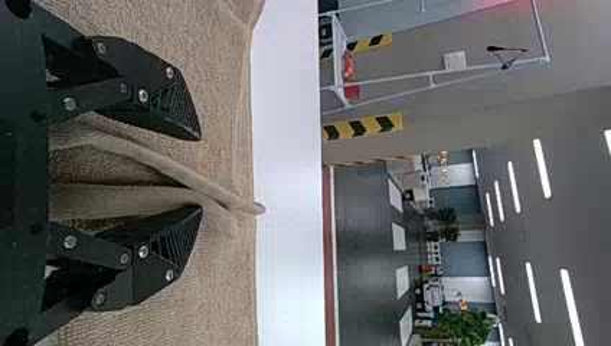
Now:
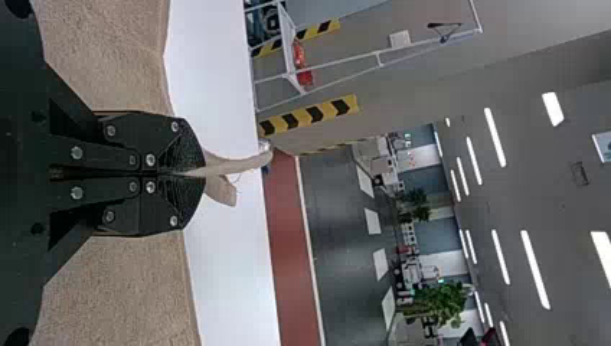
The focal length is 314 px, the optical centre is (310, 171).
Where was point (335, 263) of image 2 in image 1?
[357, 276]
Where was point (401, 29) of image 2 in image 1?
[457, 50]
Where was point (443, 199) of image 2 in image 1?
[474, 222]
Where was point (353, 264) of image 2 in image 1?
[375, 280]
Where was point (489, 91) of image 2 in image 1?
[544, 122]
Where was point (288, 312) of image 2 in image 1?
hidden
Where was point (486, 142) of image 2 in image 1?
[531, 170]
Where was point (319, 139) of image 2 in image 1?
[357, 152]
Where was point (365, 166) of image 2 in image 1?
[397, 179]
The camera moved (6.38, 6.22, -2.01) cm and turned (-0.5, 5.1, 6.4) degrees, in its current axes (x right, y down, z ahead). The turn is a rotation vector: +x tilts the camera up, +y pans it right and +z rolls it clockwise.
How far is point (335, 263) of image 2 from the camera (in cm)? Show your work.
In image 1: (357, 276)
Lens distortion: small
Without the rotation = (357, 276) rotated by (0.5, -5.1, -6.4) degrees = (340, 268)
Parallax in x = 340 - 335 = 5 px, too small to triangulate
Depth by eye ≈ 382.7 cm
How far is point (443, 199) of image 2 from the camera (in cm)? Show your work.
In image 1: (474, 222)
Lens distortion: small
Without the rotation = (474, 222) rotated by (0.5, -5.1, -6.4) degrees = (444, 201)
Parallax in y = 201 - 199 = 2 px, too small to triangulate
Depth by eye ≈ 1272.9 cm
